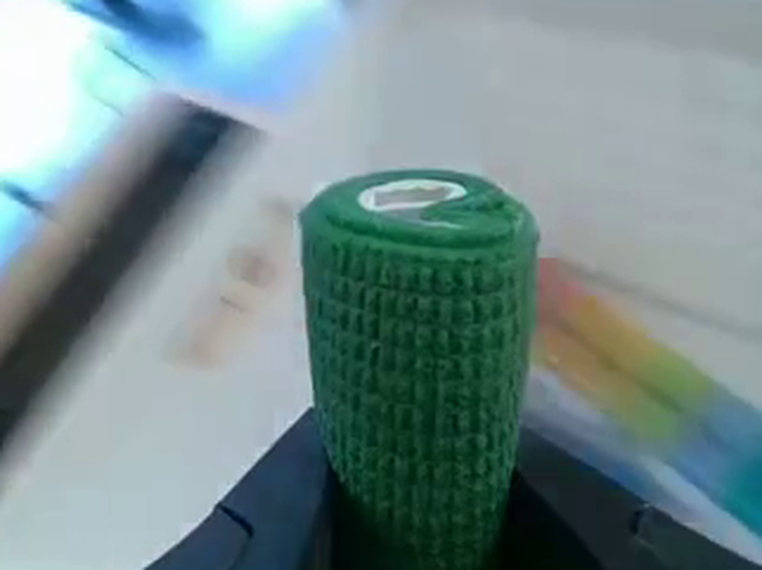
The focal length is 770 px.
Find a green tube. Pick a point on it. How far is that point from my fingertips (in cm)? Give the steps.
Where the fingertips would meet: pixel (420, 442), depth ≈ 10.9 cm
Green tube: pixel (417, 242), depth ≈ 7.2 cm
Ahead = object depth - fingertip depth = 7.2 - 10.9 = -3.7 cm
Right of the fingertips ≈ -0.4 cm
Down from the fingertips ≈ -2.5 cm
Total distance = √(ahead² + right² + down²) = √((-3.7)² + (-0.4)² + (-2.5)²) = 4.5 cm
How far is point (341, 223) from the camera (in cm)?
7.6
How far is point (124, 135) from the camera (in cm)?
72.0
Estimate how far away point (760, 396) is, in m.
0.369
